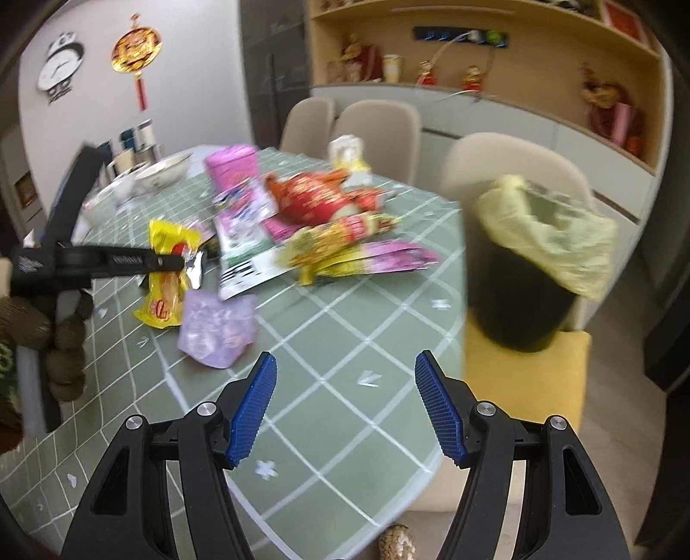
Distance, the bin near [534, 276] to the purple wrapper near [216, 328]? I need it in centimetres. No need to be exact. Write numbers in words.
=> Forty-two centimetres
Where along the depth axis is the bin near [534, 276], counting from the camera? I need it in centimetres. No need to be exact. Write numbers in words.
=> Thirty-three centimetres
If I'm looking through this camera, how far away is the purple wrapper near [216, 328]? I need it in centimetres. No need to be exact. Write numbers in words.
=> Twenty-two centimetres
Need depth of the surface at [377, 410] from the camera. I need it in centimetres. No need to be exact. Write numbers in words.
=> Seventeen centimetres
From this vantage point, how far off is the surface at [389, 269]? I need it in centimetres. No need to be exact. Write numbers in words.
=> Twenty-four centimetres
